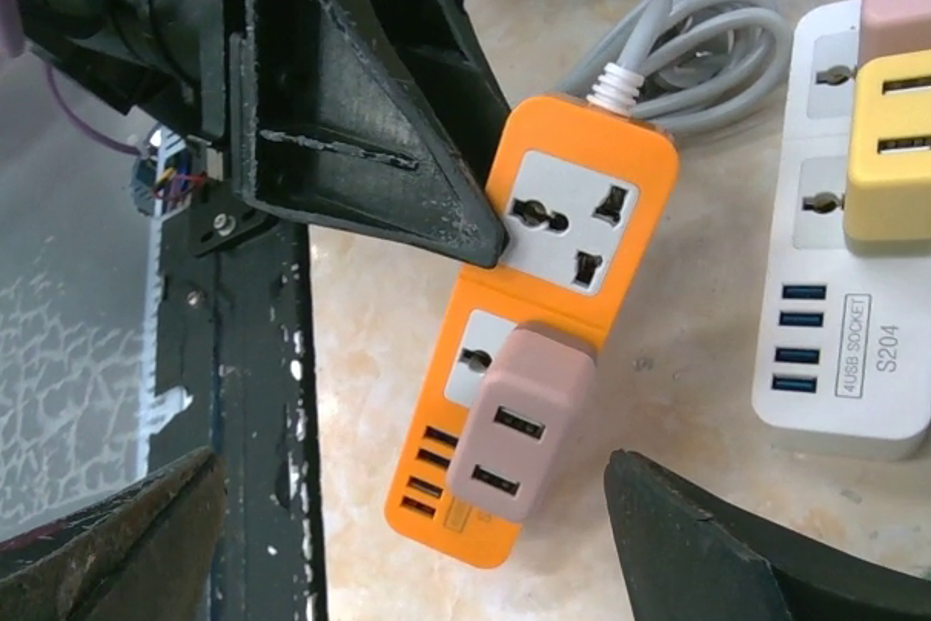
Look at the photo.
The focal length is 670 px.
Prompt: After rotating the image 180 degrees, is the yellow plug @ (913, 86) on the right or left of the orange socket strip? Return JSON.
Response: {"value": "left"}

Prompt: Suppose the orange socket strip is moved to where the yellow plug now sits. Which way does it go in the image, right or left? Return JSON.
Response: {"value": "right"}

